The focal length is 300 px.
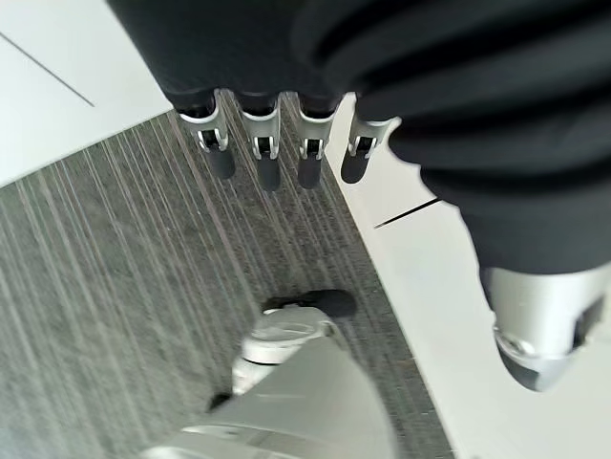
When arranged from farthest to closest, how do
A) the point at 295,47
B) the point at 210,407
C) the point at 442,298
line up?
the point at 210,407 → the point at 442,298 → the point at 295,47

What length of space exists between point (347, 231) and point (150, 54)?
0.575m

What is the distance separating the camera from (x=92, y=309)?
0.628 metres

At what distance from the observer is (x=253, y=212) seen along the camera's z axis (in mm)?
636

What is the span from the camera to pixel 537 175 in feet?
0.196

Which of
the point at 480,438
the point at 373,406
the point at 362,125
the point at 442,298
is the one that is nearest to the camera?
the point at 362,125

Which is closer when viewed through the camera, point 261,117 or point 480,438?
point 261,117

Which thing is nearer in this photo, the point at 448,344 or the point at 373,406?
the point at 373,406

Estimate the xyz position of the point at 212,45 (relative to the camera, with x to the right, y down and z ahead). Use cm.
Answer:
(-2.2, -4.4, 6.5)

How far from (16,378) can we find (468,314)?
2.893 ft

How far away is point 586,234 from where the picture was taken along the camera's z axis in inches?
2.62

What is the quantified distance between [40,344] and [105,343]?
0.139 m

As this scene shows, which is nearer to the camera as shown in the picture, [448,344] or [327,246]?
[448,344]

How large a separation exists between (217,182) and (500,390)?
2.008ft

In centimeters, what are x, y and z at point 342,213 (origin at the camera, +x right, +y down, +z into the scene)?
(6.4, -7.0, 63.5)

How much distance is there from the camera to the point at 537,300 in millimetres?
88

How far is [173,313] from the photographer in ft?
2.060

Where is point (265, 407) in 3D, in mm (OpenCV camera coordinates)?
(-25, 87, 161)

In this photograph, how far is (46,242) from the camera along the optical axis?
0.633 metres

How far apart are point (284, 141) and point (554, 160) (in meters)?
0.634

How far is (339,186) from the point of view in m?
0.638

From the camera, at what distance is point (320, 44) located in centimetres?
6.1

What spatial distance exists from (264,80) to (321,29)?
2.0 cm
